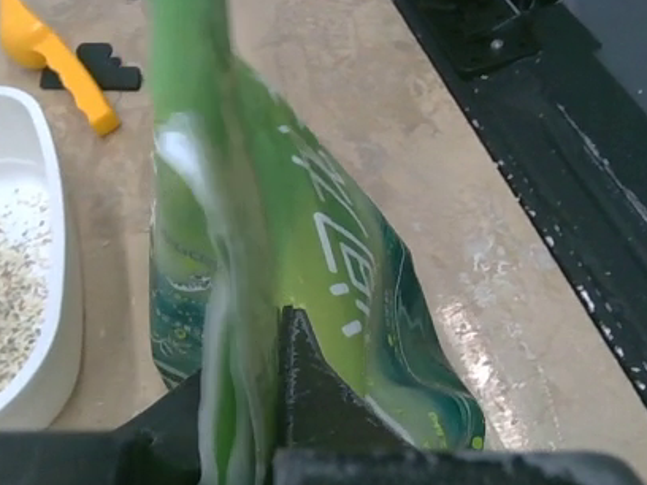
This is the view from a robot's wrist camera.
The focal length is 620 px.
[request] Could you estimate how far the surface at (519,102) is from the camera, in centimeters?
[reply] Roughly 46.5 centimeters
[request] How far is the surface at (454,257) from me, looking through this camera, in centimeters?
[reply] Roughly 40.2 centimeters
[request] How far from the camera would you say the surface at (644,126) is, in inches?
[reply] Roughly 17.0 inches
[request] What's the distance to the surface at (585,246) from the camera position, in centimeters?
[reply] Roughly 38.9 centimeters
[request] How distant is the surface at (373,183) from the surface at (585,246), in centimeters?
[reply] Roughly 14.8 centimeters
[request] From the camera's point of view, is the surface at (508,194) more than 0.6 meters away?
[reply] No
